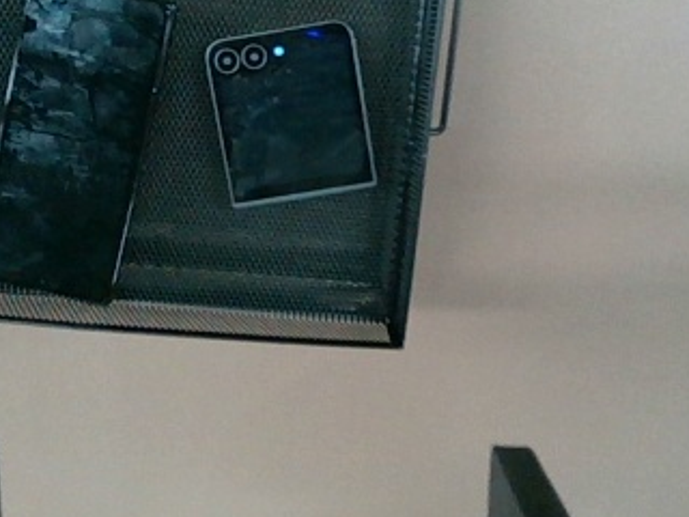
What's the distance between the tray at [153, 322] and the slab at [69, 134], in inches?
Estimated: 4.0 in.
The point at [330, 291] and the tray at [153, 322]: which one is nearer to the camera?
The tray at [153, 322] is in front.
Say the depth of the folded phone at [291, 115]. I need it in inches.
About 15.7 in from the camera.
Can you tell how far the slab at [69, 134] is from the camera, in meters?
0.397 m, roughly.
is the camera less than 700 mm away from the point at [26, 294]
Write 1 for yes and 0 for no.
1
